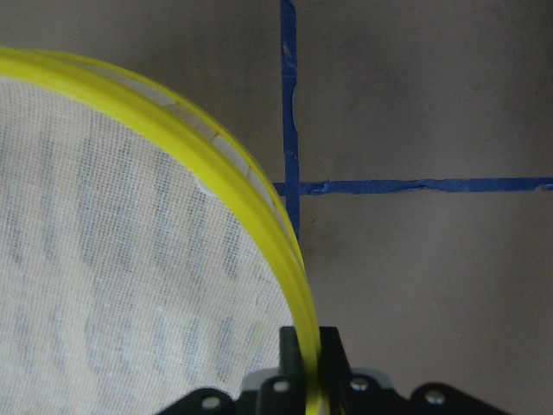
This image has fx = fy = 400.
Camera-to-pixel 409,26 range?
Approximately 10.0in
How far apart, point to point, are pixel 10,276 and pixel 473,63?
Approximately 11.0in
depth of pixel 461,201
Approximately 11.3in
